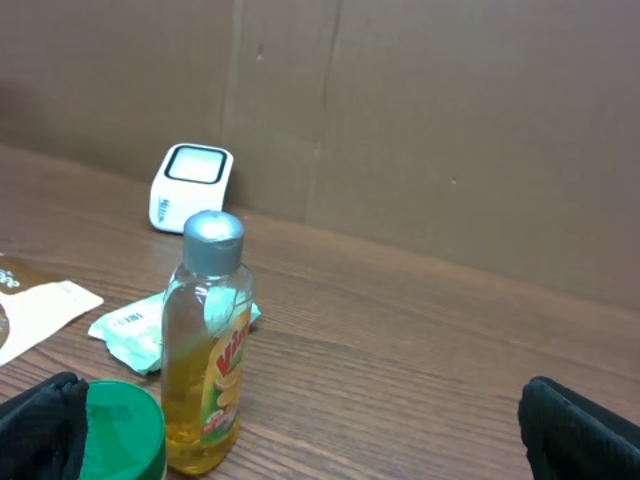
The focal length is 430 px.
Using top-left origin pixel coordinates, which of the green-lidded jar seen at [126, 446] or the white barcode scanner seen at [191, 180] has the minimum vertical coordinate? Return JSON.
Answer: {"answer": "the white barcode scanner"}
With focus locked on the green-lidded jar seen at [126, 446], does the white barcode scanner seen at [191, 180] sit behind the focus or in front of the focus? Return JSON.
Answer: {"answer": "behind the focus"}
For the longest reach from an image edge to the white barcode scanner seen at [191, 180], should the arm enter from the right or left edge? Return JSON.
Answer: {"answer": "right"}
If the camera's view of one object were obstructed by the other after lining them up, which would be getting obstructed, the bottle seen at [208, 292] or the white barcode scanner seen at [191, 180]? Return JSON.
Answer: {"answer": "the white barcode scanner"}
